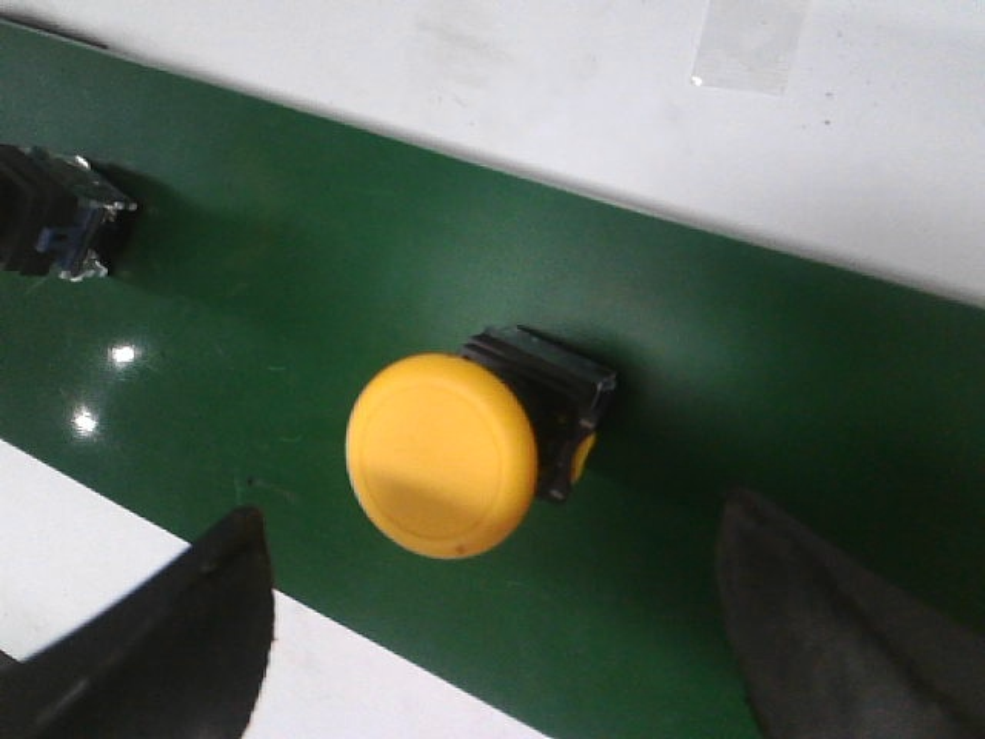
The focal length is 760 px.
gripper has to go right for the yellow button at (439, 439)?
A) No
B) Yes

A

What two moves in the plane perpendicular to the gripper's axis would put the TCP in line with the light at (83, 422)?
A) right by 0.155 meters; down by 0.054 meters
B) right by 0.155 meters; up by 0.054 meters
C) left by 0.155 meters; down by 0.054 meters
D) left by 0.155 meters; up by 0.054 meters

C

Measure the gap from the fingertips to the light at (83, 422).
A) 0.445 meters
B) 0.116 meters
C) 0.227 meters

C

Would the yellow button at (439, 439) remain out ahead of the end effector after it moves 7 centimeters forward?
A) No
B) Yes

A

